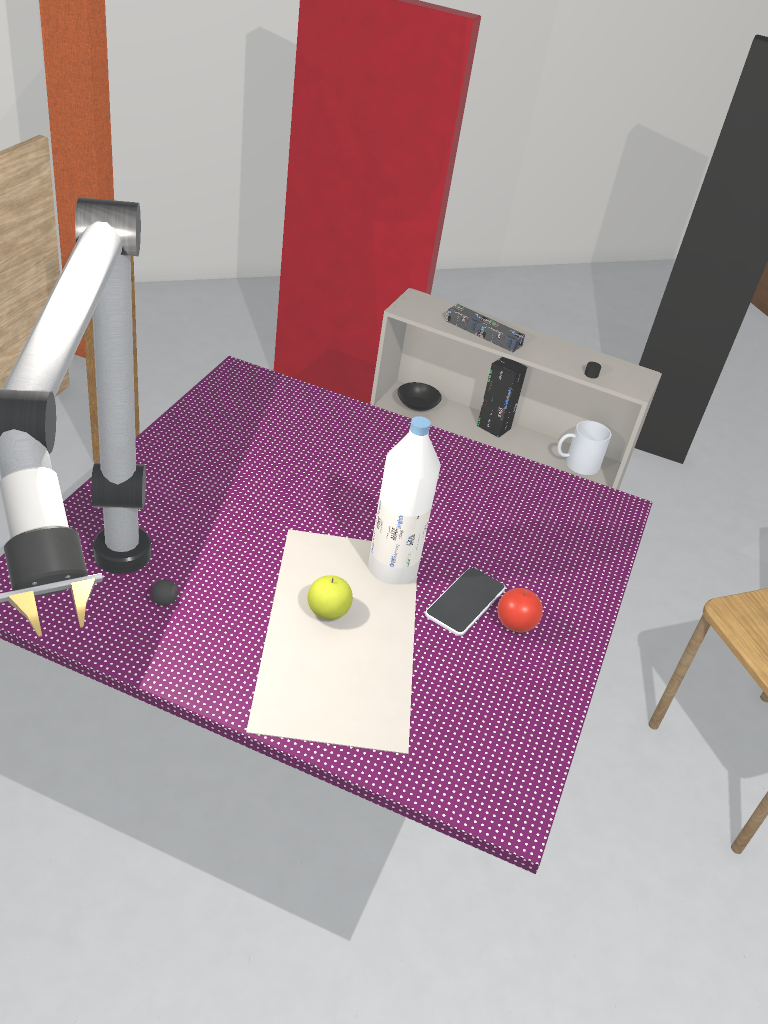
Query: please estimate depth for the point at [101, 503]
Measure in feet.
Result: 4.9 feet
Query: How far back from the lens is the bottle near [404, 506]? Measure in feet.
Result: 5.1 feet
Query: Give me the depth of the ball near [164, 592]. Measure in feet.
Result: 5.0 feet
Query: Does the gap between the lens and the phone near [465, 601] exceed 8 feet? (yes/no)
Result: no
Query: Of the point at [534, 627] and the point at [224, 161], which one is farther from the camera?
Result: the point at [224, 161]
Query: How far is the point at [725, 960] from where the picture was taken? Measure in feet.
Result: 7.0 feet
Query: For this image, determine the depth of the point at [495, 756]. Measure in feet.
Result: 4.6 feet
